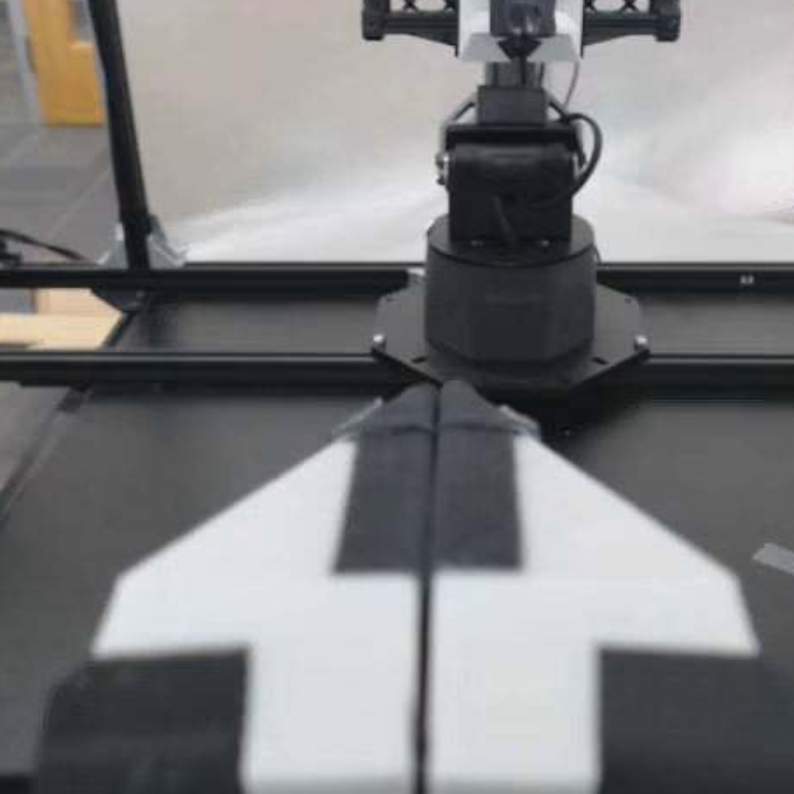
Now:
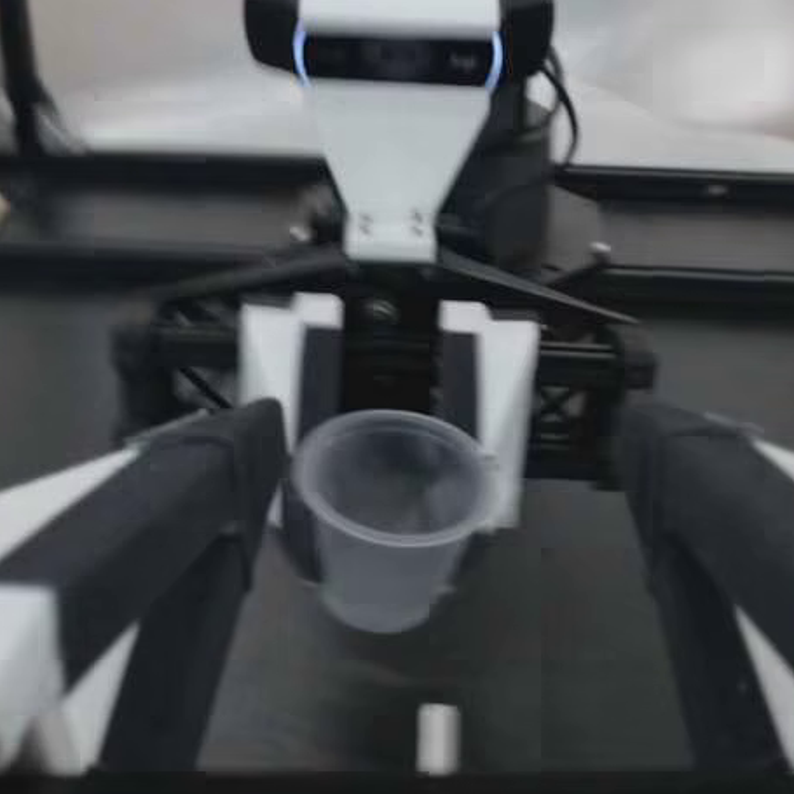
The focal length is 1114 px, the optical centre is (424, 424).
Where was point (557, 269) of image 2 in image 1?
[604, 362]
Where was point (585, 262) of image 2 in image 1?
[628, 354]
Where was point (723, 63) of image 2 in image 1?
[754, 163]
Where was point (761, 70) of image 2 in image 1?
[790, 167]
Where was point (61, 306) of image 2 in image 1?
[175, 406]
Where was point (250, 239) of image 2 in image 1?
[333, 341]
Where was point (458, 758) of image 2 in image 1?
hidden
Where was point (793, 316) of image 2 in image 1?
out of view
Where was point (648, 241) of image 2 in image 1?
[685, 331]
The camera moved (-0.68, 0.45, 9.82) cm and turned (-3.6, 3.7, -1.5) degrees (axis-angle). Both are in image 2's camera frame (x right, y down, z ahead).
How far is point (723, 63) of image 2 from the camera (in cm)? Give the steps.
Match in image 1: (754, 163)
Lens distortion: small
Corrected for the turn = (754, 163) rotated by (3.6, -3.7, 1.5) degrees = (689, 101)
Shift in y = 101 - 63 = 38 px
Pixels from centre = 101 - 424 = -323 px
Depth = (focal length · move down - pixels from centre · move ahead) / shift = (1114 · 0.45 - (-323) · 9.82) / 38 = (501.3 - (-3171.86)) / 38 = 3673.16 / 38 = 96.7 cm
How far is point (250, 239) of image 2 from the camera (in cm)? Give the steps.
Match in image 1: (333, 341)
Lens distortion: small
Corrected for the turn = (333, 341) rotated by (3.6, -3.7, 1.5) degrees = (262, 266)
Shift in y = 266 - 239 = 27 px
Pixels from centre = 266 - 424 = -158 px
Depth = (focal length · move down - pixels from centre · move ahead) / shift = (1114 · 0.45 - (-158) · 9.82) / 27 = (501.3 - (-1551.56)) / 27 = 2052.86 / 27 = 76.0 cm
